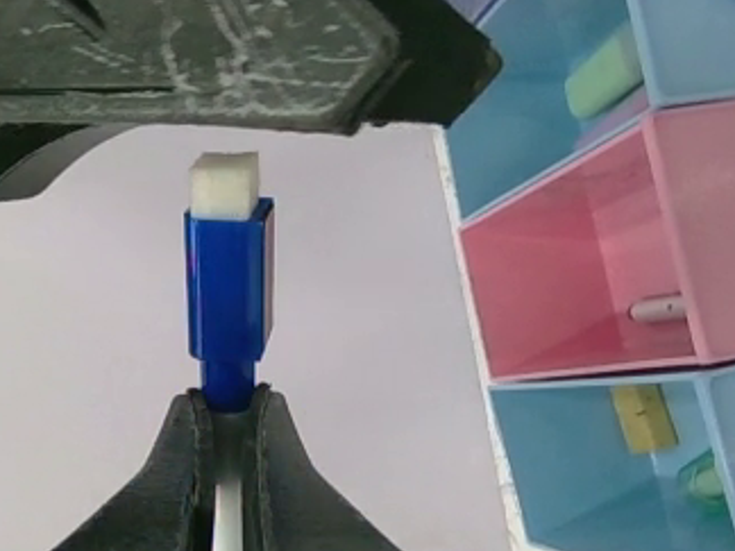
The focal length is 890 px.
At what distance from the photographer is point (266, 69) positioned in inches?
3.98

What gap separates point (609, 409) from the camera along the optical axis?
16.60 inches

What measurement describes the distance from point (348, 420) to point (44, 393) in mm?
203

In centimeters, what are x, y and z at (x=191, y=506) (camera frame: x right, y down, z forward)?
(-1.9, 2.5, 9.2)

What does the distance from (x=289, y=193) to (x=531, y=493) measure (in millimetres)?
290

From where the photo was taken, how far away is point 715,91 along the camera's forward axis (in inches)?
10.76

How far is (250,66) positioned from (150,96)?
0.046ft

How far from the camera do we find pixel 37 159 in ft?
0.613

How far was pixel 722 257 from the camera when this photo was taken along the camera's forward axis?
0.269 metres

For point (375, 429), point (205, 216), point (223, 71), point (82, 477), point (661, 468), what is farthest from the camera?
point (375, 429)

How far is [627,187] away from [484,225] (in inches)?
2.41

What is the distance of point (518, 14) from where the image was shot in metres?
0.370

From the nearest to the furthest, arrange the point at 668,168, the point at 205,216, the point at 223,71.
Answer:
the point at 223,71, the point at 205,216, the point at 668,168

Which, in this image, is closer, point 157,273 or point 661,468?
point 661,468

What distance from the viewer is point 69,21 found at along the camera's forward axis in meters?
0.109

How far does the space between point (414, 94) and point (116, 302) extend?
0.476 meters

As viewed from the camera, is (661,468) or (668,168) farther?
(661,468)

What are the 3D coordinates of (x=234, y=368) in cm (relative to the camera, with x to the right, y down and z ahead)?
(-2.1, 1.4, 13.7)

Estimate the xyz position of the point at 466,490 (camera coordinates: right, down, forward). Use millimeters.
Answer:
(66, 147, 618)

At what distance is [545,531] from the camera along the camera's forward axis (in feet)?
1.329

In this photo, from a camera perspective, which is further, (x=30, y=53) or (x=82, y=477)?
(x=82, y=477)

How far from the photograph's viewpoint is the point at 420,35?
0.131m

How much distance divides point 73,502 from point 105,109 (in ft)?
1.621
